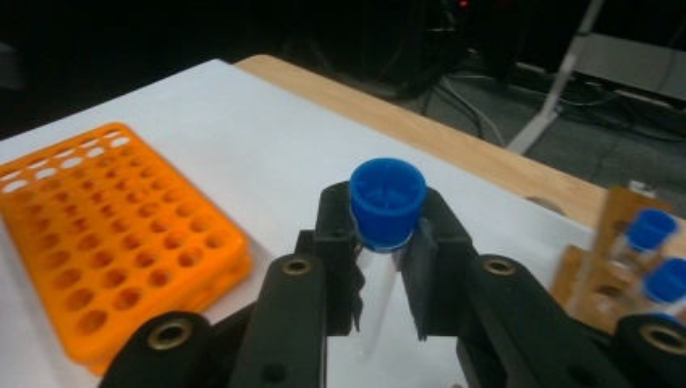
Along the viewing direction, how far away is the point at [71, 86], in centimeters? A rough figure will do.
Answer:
100 centimeters.
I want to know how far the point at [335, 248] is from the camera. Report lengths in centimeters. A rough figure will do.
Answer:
7 centimeters.
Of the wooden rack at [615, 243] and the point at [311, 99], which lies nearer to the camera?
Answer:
The wooden rack at [615, 243].
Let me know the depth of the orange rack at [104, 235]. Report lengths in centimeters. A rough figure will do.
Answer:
26 centimeters.
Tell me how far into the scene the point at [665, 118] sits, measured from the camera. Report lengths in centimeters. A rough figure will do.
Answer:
158 centimeters.
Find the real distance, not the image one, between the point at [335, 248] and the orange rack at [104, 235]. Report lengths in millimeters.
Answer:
262 millimeters.
